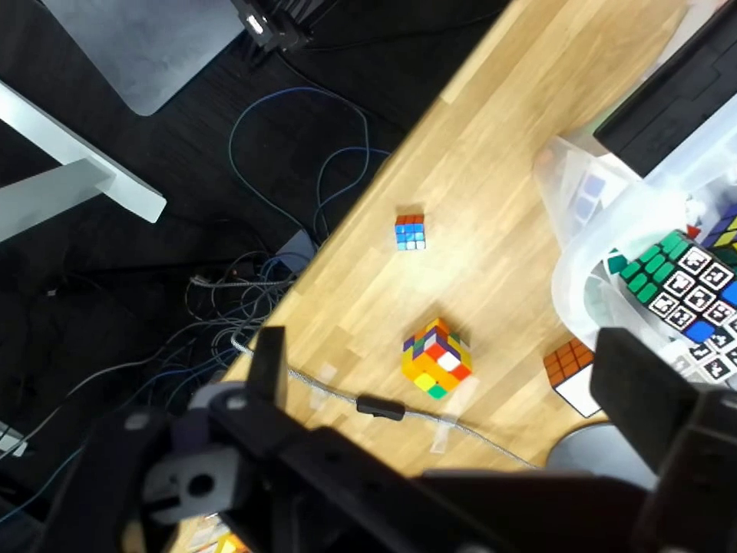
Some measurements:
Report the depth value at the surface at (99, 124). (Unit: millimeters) Around 1400 millimeters.
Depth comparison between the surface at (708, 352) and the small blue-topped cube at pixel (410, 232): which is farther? The small blue-topped cube at pixel (410, 232) is further away.
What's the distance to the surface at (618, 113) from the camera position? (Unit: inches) Somewhere near 13.8 inches.
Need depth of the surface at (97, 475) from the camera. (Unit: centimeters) 9.1 centimeters or so.
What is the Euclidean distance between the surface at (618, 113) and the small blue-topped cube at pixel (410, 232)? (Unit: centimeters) Somewhere around 27.4 centimeters.
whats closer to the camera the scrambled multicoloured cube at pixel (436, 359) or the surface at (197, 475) The surface at (197, 475).
